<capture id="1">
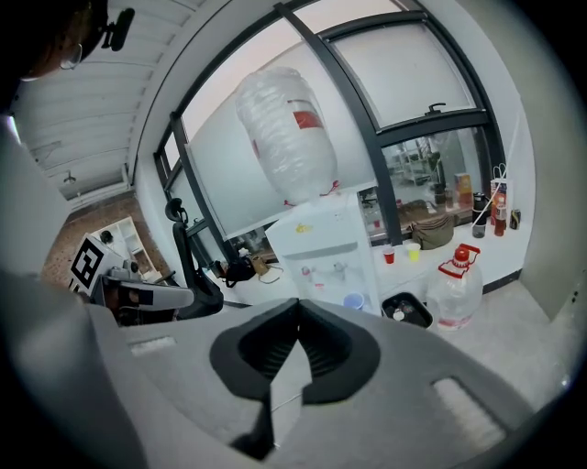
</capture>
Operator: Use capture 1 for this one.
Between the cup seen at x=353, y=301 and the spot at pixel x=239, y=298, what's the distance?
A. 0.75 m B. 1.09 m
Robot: B.
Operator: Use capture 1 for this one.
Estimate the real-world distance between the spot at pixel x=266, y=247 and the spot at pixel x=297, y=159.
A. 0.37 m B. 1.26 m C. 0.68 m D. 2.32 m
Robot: B.
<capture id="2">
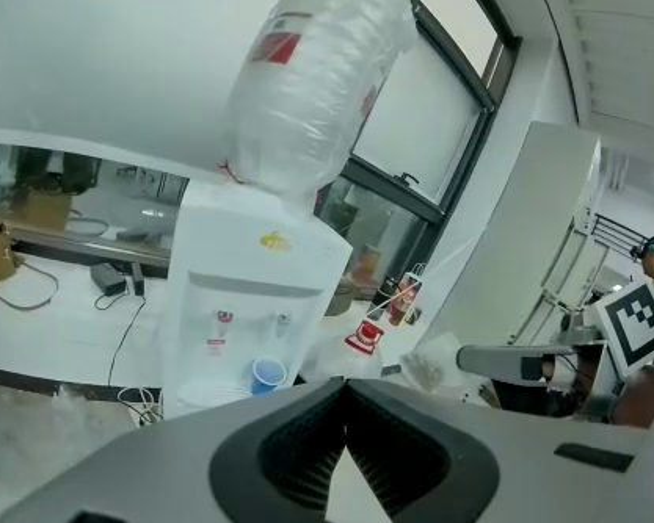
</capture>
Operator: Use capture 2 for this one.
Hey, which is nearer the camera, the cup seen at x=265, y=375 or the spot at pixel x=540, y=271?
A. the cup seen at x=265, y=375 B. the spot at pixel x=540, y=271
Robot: A.
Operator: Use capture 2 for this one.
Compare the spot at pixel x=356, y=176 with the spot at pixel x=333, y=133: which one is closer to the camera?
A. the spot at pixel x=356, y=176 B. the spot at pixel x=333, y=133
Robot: B.
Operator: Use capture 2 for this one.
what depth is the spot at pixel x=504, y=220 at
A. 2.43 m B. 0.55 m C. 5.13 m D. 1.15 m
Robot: D.
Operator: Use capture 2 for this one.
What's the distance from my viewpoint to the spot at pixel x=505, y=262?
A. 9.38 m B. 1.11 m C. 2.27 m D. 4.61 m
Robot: B.
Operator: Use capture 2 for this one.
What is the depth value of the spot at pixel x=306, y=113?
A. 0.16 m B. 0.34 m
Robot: B.
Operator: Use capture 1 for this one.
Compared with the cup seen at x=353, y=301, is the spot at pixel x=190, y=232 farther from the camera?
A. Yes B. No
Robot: A.
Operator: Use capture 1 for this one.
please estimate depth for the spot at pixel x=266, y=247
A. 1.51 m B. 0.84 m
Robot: A.
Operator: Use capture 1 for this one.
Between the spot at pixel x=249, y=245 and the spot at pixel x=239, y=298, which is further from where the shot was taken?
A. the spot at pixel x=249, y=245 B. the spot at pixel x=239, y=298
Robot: A.
